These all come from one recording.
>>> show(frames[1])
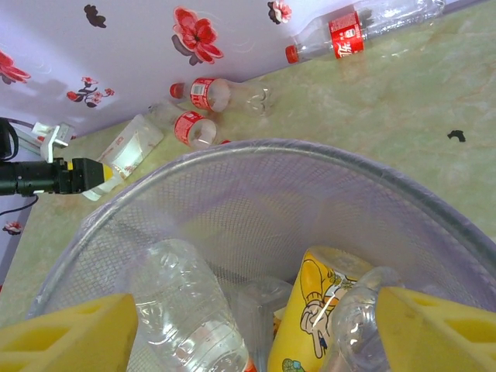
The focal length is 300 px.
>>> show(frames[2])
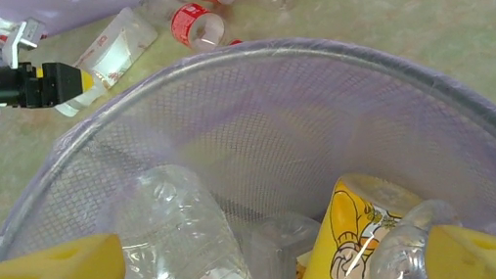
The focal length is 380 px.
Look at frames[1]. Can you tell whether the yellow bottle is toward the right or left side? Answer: Right.
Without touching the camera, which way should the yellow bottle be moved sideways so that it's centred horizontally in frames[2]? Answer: Left.
